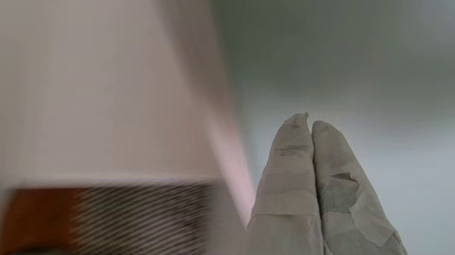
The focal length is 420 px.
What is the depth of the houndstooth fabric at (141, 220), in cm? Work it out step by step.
Actual size ≈ 24.2 cm
Edge pixels: (77, 214), (204, 227)
Apparent size = √((204 - 77)² + (227 - 214)²) = 128 px
Depth = focal length · actual size / apparent size = 420 · 24.2 / 128 = 79.4 cm
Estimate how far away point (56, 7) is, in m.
0.564
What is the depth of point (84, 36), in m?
0.542
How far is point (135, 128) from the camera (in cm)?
48.4
